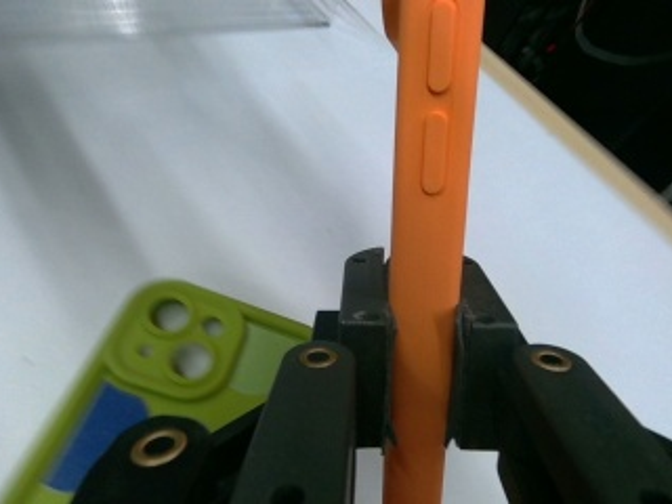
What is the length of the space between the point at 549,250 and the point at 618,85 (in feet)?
4.146

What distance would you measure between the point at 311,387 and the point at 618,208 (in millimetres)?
339

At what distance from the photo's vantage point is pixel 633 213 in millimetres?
328

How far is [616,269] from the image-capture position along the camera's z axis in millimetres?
278

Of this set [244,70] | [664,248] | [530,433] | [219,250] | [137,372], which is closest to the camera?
[530,433]

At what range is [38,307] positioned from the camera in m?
0.157

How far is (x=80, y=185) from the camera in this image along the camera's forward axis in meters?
0.191

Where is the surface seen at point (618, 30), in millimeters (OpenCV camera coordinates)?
(760, -597, 1176)

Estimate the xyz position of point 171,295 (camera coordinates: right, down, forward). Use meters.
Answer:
(-0.057, 0.015, 0.161)

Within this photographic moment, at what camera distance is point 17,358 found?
14.7 cm

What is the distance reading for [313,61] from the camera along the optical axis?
0.303m

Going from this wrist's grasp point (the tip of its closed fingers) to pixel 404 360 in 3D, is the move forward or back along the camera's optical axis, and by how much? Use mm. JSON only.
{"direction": "back", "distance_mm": 31}

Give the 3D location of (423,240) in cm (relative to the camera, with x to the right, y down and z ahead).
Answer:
(1.5, -0.2, 7.6)

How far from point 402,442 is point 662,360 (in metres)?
0.233

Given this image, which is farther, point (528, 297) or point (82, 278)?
point (528, 297)

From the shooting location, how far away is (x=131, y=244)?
0.598 ft

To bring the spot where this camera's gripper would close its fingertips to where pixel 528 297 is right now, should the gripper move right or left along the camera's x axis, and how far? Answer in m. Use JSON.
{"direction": "right", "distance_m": 0.087}

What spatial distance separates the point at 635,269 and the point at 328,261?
21.3 cm

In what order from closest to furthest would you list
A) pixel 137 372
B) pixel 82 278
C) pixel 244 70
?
pixel 137 372
pixel 82 278
pixel 244 70

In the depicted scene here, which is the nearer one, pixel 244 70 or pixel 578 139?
pixel 244 70

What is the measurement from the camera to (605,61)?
124.8 cm

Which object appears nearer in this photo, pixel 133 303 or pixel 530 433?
pixel 530 433

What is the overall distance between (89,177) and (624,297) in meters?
0.291

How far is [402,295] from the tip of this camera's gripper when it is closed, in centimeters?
3.3

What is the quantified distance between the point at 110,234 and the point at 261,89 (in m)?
0.130

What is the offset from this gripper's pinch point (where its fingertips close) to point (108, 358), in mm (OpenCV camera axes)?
(-85, 24, 31)

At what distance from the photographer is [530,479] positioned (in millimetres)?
62
